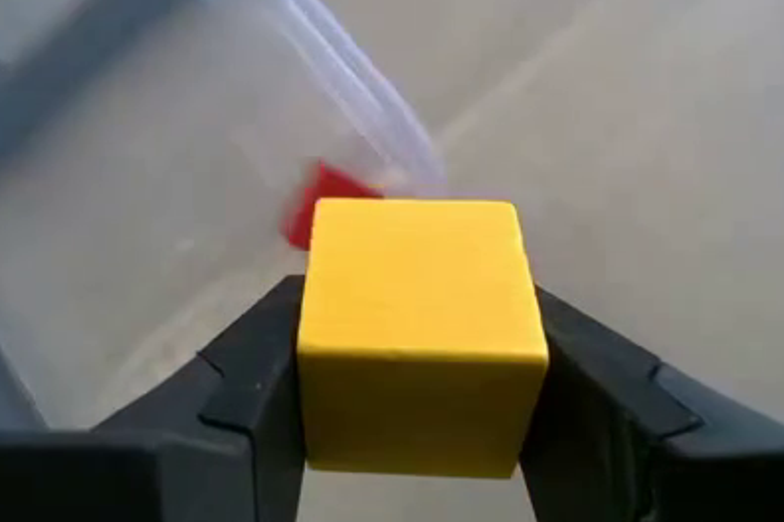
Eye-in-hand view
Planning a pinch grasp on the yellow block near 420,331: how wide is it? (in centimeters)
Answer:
About 2.9 centimeters.
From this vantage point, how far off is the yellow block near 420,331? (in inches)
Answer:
I'd estimate 3.0 inches.
